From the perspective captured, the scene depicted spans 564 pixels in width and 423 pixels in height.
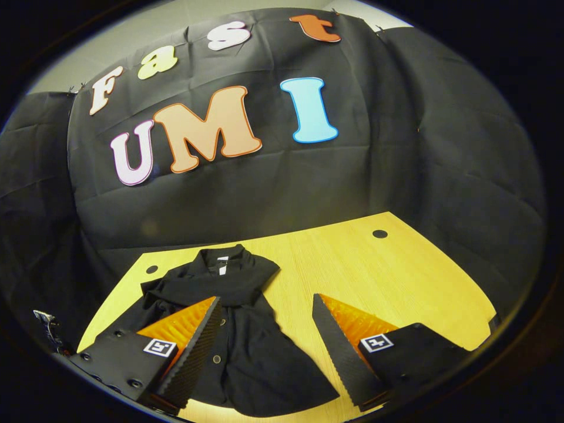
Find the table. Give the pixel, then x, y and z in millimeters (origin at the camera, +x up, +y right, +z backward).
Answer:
[388, 277], at (-175, 273, -409)

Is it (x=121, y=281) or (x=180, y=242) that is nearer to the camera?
(x=121, y=281)

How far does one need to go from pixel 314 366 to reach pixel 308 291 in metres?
0.21

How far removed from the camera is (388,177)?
69.3 centimetres

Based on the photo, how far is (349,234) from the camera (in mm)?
633

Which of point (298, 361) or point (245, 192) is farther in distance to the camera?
point (245, 192)

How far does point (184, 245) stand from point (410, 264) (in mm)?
849

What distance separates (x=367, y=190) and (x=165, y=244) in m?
0.90

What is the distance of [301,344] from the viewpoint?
27.1 centimetres

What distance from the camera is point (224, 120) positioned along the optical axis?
0.60 m

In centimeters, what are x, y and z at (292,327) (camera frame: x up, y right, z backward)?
(-25.3, 2.7, -31.4)

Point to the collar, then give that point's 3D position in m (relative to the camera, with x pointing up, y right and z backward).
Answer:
(220, 264), at (-0.182, -0.185, -0.549)

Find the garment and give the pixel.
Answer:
[247,353]

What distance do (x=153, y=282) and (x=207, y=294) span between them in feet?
0.65

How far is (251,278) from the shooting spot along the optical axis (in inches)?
18.04

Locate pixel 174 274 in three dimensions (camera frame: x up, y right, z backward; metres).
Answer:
(-0.216, -0.328, -0.501)

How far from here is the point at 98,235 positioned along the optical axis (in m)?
0.70

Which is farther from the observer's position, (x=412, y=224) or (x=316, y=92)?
(x=412, y=224)

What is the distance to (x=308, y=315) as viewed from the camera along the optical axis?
0.34 meters

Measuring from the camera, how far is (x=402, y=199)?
28.81 inches
